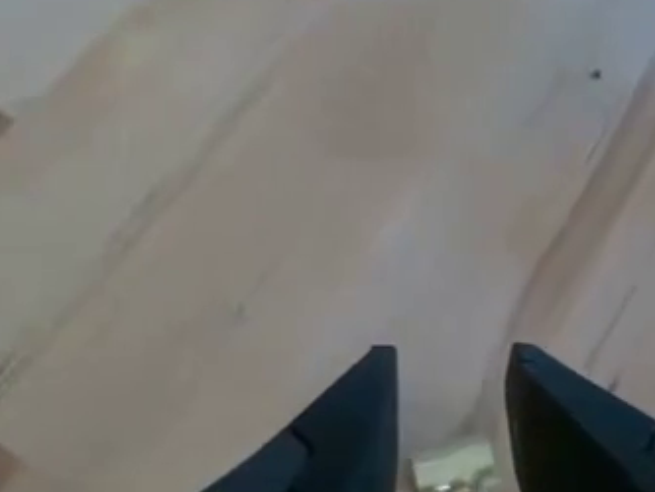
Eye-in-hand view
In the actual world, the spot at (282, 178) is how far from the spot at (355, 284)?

About 1.2 inches apart.

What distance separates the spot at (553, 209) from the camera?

Estimated at 5.6 inches.

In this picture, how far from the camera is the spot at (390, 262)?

Its depth is about 5.5 inches.

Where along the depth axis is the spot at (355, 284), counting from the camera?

Roughly 5.5 inches from the viewpoint.

